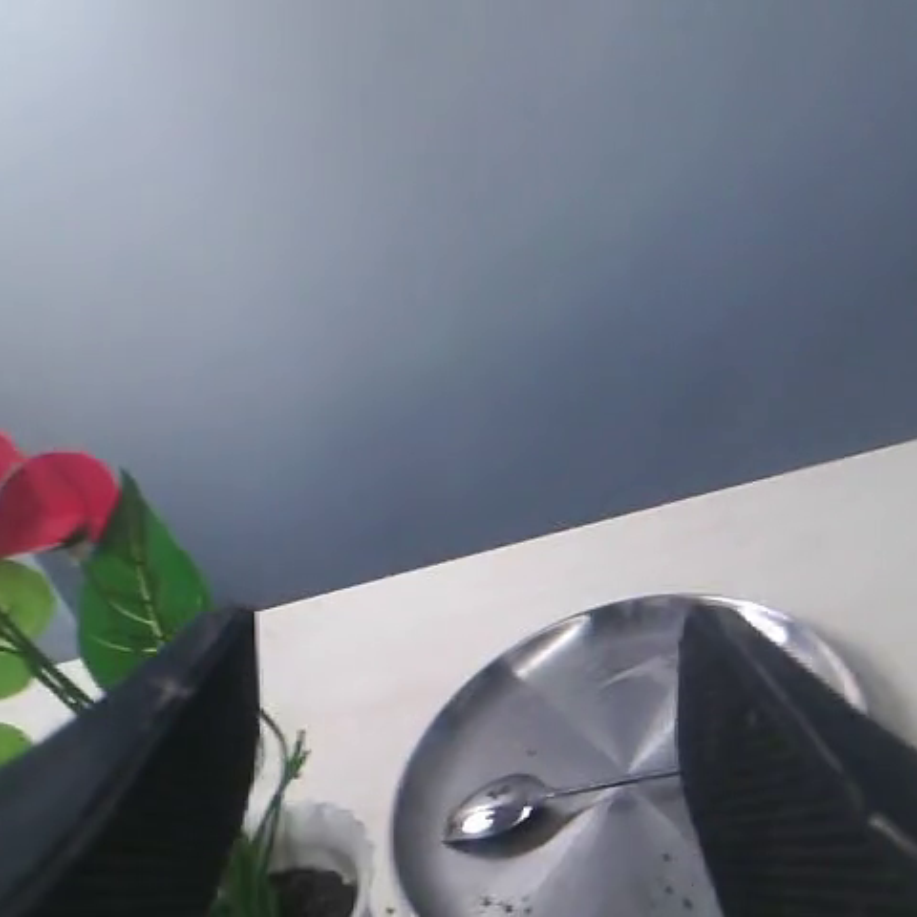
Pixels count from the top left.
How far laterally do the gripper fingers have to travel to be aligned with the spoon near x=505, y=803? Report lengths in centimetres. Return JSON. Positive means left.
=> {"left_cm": -2.0}
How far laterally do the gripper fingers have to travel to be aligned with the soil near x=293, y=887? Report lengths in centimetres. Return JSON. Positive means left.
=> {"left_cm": 7.9}
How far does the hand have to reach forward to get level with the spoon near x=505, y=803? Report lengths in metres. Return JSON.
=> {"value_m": 0.304}
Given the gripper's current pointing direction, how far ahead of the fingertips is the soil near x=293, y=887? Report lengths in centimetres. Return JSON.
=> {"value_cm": 22.7}
